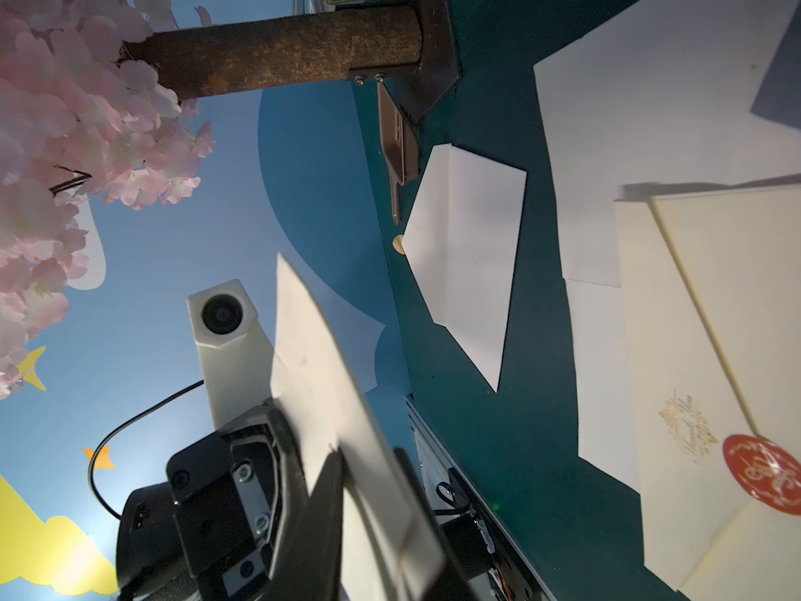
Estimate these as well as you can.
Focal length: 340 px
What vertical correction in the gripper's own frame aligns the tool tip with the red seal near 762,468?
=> 46mm down
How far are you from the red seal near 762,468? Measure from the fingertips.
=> approx. 184mm
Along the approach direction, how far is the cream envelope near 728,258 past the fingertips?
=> approx. 68mm
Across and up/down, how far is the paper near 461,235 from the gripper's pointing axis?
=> 102mm right; 28mm down
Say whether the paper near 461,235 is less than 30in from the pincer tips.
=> yes
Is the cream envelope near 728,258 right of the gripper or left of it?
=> right
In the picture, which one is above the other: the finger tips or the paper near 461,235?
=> the paper near 461,235
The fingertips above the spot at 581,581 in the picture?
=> yes
